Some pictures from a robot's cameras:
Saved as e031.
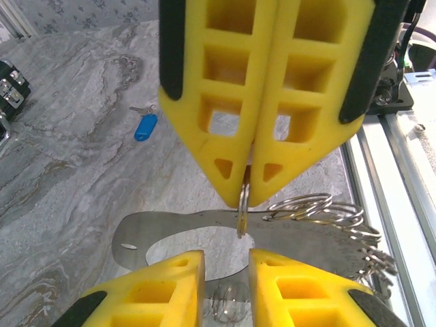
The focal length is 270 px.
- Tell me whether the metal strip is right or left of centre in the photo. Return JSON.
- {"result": "right"}
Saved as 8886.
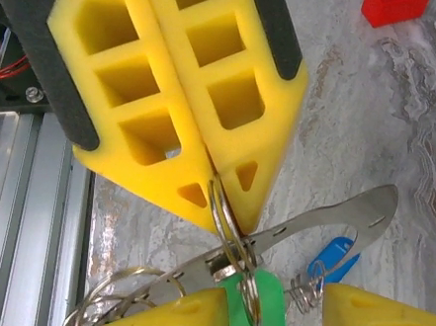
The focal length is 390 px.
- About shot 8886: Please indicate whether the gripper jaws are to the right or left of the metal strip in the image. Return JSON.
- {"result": "right"}
